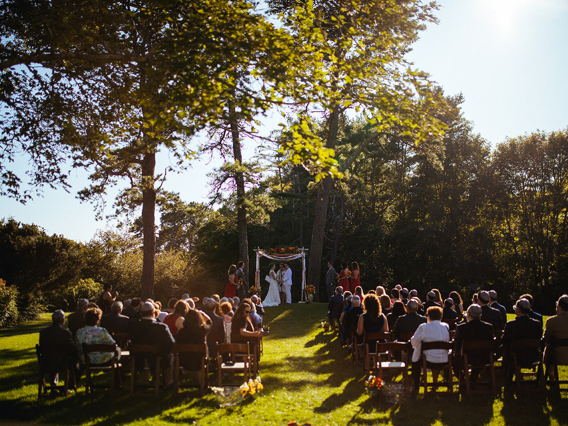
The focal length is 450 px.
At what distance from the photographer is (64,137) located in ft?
33.8

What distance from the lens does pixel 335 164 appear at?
7375mm

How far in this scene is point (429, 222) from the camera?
111 ft

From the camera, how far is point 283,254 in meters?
23.7

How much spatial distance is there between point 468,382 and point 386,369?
1519 mm

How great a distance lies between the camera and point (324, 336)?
13.8 m

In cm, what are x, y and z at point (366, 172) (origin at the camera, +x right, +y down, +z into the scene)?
(749, -367, 4121)

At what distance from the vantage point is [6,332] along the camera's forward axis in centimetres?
1752

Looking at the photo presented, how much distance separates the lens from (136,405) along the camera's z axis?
22.5ft

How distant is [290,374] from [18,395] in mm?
4790

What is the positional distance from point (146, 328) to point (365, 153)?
2605cm

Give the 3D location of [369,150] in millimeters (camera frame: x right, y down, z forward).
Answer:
(6715, -4894, 35564)

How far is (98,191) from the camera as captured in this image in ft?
55.0

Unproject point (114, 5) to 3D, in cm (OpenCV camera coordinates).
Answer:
(-385, -470, 1033)

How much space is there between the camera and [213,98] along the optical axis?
787cm

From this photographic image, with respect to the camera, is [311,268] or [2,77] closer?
[2,77]

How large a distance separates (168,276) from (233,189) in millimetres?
11108

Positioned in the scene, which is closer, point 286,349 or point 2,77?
point 2,77

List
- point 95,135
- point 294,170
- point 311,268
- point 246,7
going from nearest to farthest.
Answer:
point 246,7 → point 95,135 → point 311,268 → point 294,170

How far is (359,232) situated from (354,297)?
27.6 meters

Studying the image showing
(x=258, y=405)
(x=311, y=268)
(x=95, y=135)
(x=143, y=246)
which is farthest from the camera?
(x=311, y=268)

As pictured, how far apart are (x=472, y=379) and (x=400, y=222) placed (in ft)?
99.0

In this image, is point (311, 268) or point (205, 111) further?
point (311, 268)
